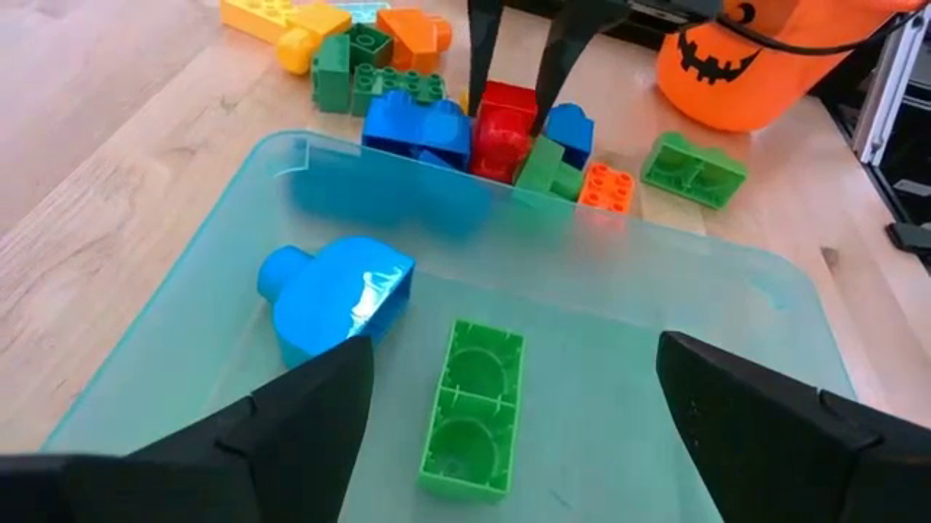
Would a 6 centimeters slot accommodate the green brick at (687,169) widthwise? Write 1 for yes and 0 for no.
1

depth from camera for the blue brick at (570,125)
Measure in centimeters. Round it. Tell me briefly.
The estimated depth of the blue brick at (570,125) from the camera is 31 centimeters.

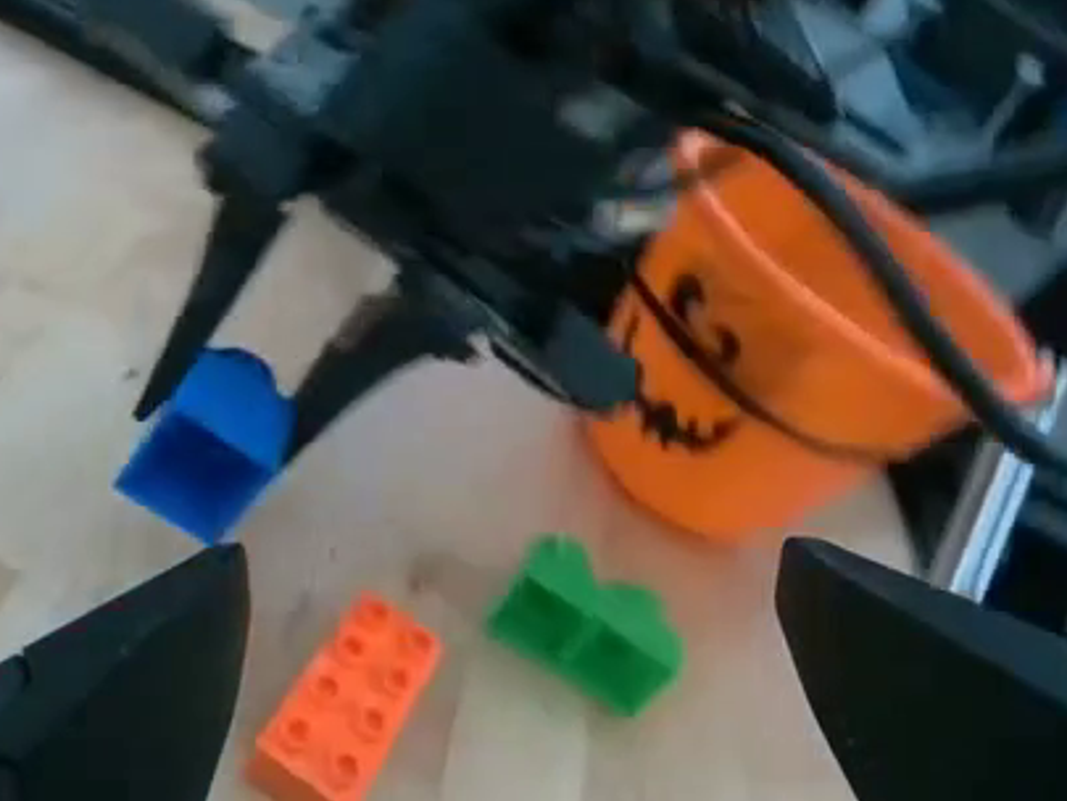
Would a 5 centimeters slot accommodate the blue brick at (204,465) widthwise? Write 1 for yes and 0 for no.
1

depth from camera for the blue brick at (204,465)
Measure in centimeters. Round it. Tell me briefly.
The estimated depth of the blue brick at (204,465) from the camera is 23 centimeters.

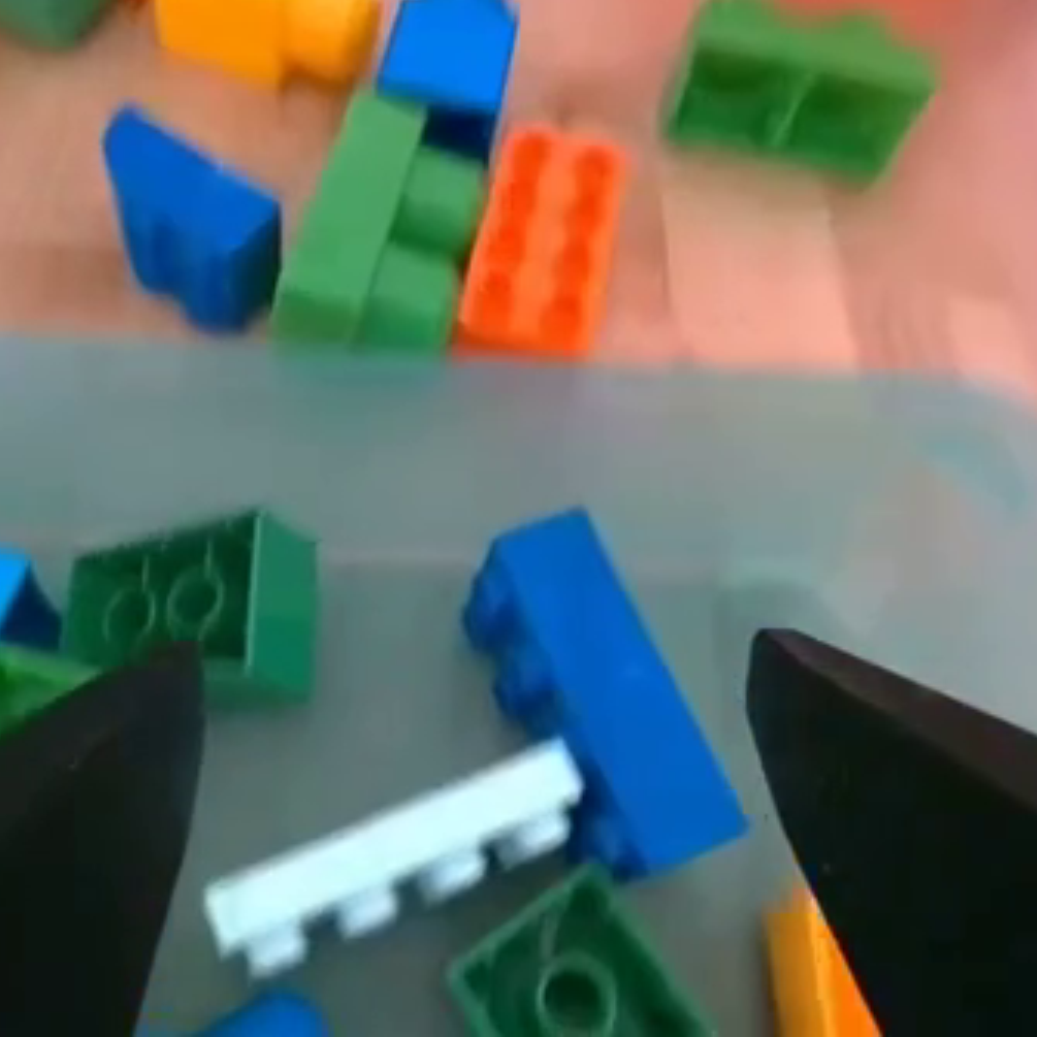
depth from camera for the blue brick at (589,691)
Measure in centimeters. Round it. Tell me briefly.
The estimated depth of the blue brick at (589,691) from the camera is 18 centimeters.

